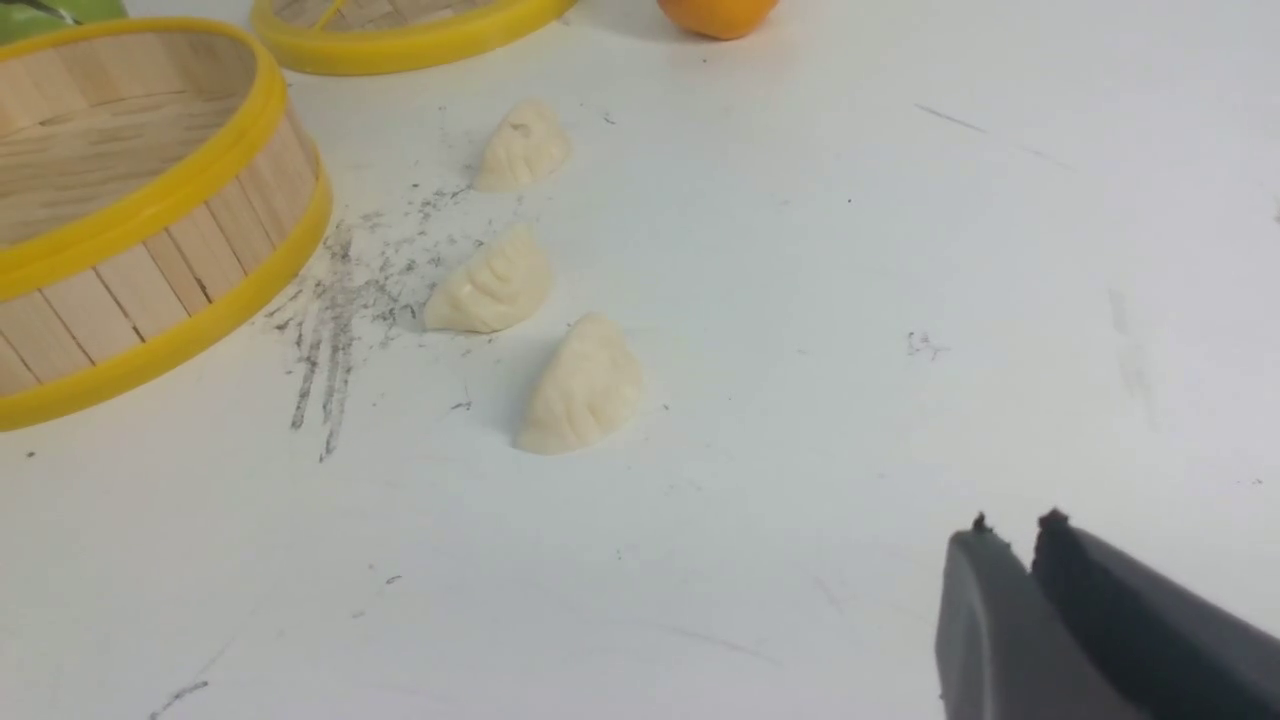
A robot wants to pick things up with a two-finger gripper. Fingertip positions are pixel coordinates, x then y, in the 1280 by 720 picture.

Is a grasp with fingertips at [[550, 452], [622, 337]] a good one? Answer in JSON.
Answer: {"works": false, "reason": "slips"}

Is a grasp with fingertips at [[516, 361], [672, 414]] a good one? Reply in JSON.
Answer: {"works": true}

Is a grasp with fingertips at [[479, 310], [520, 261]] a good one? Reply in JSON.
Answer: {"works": false, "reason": "too_narrow"}

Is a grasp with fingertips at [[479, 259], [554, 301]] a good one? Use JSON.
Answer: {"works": true}

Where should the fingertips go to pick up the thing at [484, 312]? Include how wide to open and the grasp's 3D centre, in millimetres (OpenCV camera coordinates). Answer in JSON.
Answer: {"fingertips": [[442, 336], [554, 241]], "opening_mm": 66, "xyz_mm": [-63, -36, 362]}

